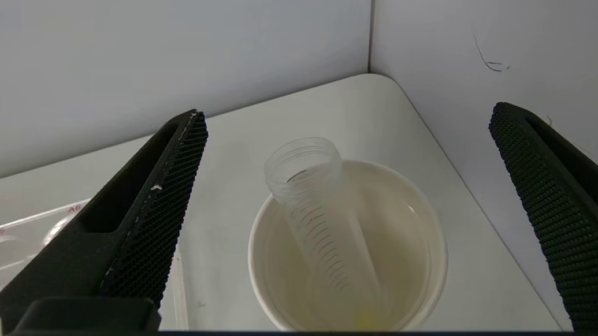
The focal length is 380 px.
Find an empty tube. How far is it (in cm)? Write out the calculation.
Position in the image: (322, 215)
Endpoints: (300, 247), (359, 225)
Size in pixels = sqrt((359 - 300)^2 + (247 - 225)^2) = 63 px
Physical size: about 2.8 cm
Depth = focal length * physical size / size in pixels = 380 * 2.8 / 63 = 16.9 cm
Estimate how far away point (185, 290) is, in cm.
22.8
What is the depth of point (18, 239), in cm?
24.6
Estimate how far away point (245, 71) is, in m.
0.310
